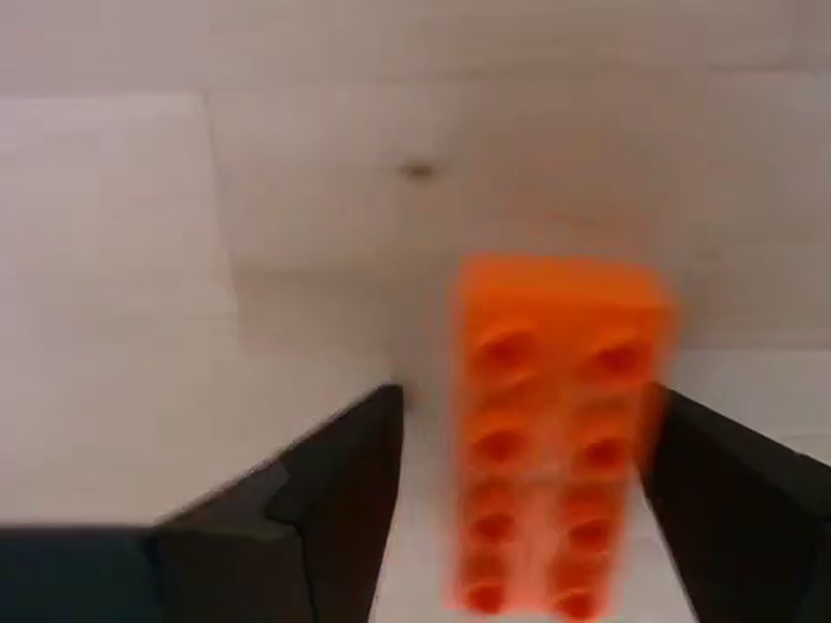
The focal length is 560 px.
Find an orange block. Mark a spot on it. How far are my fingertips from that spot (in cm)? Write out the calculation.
Where the fingertips would meet: pixel (515, 415), depth: about 11.0 cm
Orange block: pixel (558, 435), depth: about 8.6 cm
Forward = object depth - fingertip depth = 8.6 - 11.0 = -2.4 cm
Right of the fingertips: about 0.4 cm
Down from the fingertips: about -0.1 cm
Straight-line distance = sqrt(forward^2 + right^2 + down^2) = sqrt((-2.4)^2 + 0.4^2 + (-0.1)^2) = 2.4 cm
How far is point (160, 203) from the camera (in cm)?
9.6
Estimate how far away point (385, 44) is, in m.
0.08
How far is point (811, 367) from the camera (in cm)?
10.3
